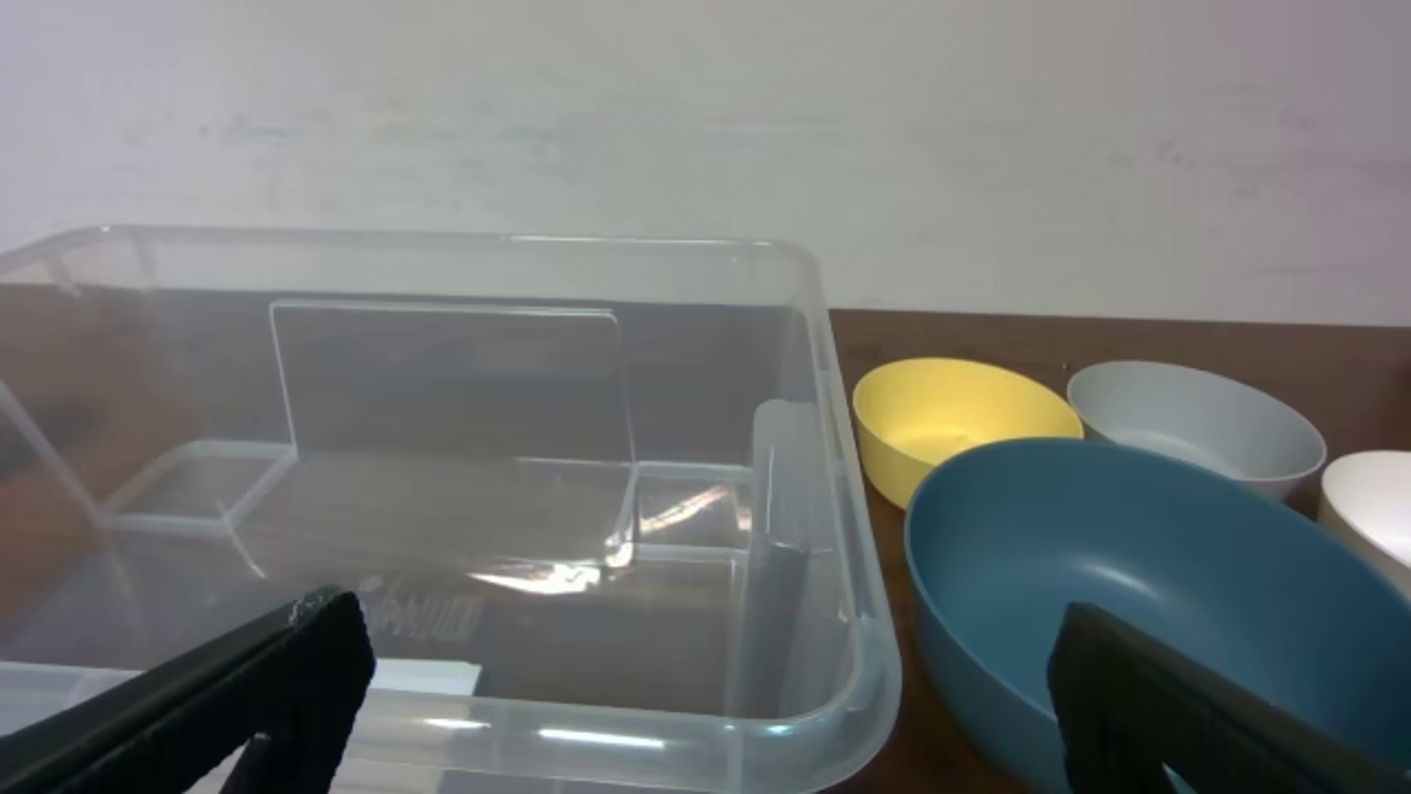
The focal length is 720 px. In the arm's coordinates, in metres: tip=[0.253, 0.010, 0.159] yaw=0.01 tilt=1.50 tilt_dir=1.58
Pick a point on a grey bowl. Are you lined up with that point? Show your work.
Grey bowl: at (1169, 409)
Where the gripper would land if lowered vertically: below the picture
Error right in the picture ≈ 0.280 m
Error up in the picture ≈ 0.315 m
Picture right, in the arm's axes = (cos(yaw), sin(yaw)) = (cos(0.01), sin(0.01)) = (1.000, 0.010)
Picture up, in the arm's axes = (-sin(yaw), cos(yaw)) = (-0.010, 1.000)
Move = error right · picture right + error up · picture up = 0.280 · (1.000, 0.010) + 0.315 · (-0.010, 1.000) = (0.277, 0.318) m
Goal = tip + move = (0.253, 0.010) + (0.277, 0.318) = (0.530, 0.328) m
Distance to move = √(0.277² + 0.318²) = 0.422 m
Lined up (within 0.02 m)? 0.422 ≥ 0.02, so no
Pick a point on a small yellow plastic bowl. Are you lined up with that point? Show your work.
Small yellow plastic bowl: at (938, 406)
Where the gripper would land if lowered vertically: below the picture
Error right in the picture ≈ 0.142 m
Error up in the picture ≈ 0.329 m
Picture right, in the arm's axes = (cos(yaw), sin(yaw)) = (cos(0.01), sin(0.01)) = (1.000, 0.010)
Picture up, in the arm's axes = (-sin(yaw), cos(yaw)) = (-0.010, 1.000)
Move = error right · picture right + error up · picture up = 0.142 · (1.000, 0.010) + 0.329 · (-0.010, 1.000) = (0.139, 0.330) m
Goal = tip + move = (0.253, 0.010) + (0.139, 0.330) = (0.392, 0.340) m
Distance to move = √(0.139² + 0.330²) = 0.358 m
Lined up (within 0.02 m)? 0.358 ≥ 0.02, so no
